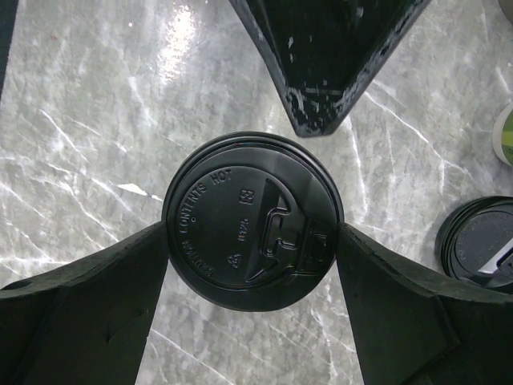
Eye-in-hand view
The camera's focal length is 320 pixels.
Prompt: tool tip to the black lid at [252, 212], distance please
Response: Estimated at 1.0 cm.

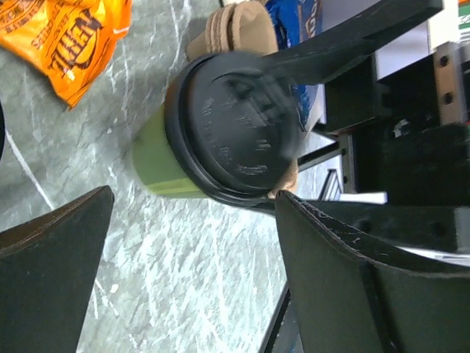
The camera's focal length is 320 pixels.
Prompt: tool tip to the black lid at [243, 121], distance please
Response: Estimated at 4.8 cm.

